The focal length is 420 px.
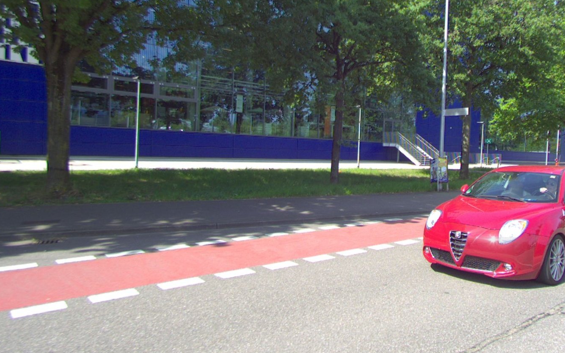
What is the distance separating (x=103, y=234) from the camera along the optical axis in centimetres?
831

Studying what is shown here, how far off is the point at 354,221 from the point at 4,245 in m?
6.69

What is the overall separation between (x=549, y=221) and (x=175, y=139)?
25596 millimetres

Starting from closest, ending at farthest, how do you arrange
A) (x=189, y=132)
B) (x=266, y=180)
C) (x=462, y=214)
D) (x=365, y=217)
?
1. (x=462, y=214)
2. (x=365, y=217)
3. (x=266, y=180)
4. (x=189, y=132)

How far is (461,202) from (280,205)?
20.3 feet

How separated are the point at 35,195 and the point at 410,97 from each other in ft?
43.8

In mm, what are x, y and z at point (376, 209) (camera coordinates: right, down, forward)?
(2558, 865, 11218)

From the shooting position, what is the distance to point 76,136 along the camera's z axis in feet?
82.0

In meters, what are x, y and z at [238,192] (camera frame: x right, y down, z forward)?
(-1.33, 0.47, 13.04)

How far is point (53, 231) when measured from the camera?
319 inches

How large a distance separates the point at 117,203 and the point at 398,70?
37.8 ft

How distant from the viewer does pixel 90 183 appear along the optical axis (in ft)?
49.7

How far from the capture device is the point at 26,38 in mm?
10268

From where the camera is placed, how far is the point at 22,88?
23.4 meters

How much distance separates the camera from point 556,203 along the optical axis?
515 centimetres

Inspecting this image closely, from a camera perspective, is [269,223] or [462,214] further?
[269,223]

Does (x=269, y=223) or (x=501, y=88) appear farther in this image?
(x=501, y=88)

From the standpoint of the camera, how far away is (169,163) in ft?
77.9

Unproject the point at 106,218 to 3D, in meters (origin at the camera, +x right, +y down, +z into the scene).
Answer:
(-3.67, 0.83, 9.29)

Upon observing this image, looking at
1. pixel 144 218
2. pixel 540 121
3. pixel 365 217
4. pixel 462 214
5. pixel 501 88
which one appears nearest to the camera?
pixel 462 214

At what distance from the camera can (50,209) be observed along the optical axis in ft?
33.3

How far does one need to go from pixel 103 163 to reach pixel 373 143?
79.3 feet

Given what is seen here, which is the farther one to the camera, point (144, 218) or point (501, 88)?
point (501, 88)
